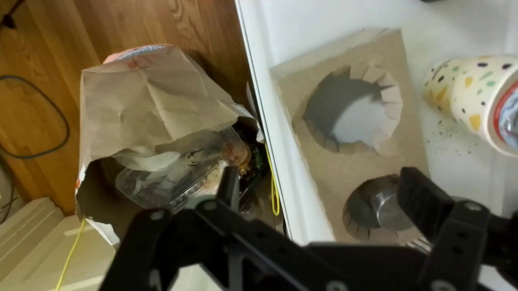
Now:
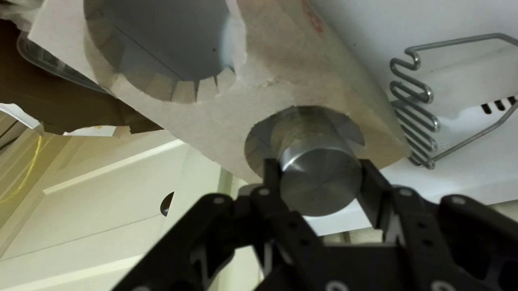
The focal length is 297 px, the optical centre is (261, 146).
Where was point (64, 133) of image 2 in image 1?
hidden
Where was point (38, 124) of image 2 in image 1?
[117, 241]
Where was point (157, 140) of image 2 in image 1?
hidden
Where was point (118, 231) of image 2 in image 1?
out of view
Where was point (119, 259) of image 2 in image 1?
out of view
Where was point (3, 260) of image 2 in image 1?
out of view
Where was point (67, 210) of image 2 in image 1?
out of view
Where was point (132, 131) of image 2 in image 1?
hidden
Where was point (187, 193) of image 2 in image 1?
out of view
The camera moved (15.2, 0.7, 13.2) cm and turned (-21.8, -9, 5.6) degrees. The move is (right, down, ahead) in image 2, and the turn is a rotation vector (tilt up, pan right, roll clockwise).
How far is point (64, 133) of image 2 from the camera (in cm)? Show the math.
Match in image 1: hidden, so can't triangulate
Depth ≈ 41.3 cm
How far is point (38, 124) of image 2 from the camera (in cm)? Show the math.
Match in image 1: (117, 241)
Lens distortion: small
With the camera's turn undone = (117, 241) rotated by (21.8, 9, -5.6) degrees = (180, 133)
Parallax in x = 180 − 38 = 142 px
Pixels from centre = 180 − 261 = -81 px
Depth = (focal length × move right − pixels from centre × move ahead) ÷ parallax = (297 × 15.2 − (-81) × 13.2) ÷ 142 = (4514.4 − (-1069.2)) ÷ 142 = 5583.6 ÷ 142 = 39.3 cm
